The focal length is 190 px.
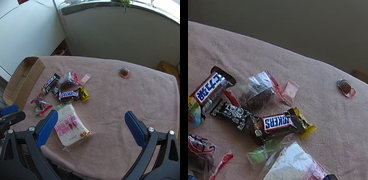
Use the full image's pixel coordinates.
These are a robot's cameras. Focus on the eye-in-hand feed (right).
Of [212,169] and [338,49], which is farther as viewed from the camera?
[338,49]

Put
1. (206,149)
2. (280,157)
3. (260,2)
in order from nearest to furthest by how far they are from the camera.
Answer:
(206,149)
(280,157)
(260,2)

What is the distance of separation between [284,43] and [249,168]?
2.345 feet

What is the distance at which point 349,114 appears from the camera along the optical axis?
0.350 m

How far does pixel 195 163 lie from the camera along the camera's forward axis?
17.2 cm

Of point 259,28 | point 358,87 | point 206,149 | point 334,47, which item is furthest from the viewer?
point 334,47

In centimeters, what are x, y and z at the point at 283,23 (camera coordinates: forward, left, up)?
(77.5, -2.7, 28.0)

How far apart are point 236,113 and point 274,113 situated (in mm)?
63

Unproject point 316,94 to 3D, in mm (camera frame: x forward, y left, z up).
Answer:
(342, -69, -7)

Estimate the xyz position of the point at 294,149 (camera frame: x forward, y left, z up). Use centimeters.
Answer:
(22.8, -2.1, -7.3)

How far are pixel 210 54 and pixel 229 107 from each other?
0.103 m

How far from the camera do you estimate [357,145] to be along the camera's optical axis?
12.53 inches

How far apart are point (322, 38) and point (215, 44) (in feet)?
2.056

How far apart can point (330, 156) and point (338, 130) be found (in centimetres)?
5.3

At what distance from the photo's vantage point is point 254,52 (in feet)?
1.090

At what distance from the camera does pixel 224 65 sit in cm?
28.8

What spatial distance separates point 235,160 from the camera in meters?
0.217

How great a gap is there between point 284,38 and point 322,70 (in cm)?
49.4

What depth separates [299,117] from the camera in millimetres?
287

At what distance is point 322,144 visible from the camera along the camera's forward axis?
289 mm

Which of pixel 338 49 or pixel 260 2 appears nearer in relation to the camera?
pixel 260 2

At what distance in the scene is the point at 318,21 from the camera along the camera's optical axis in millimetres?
762

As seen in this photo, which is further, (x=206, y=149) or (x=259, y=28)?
(x=259, y=28)
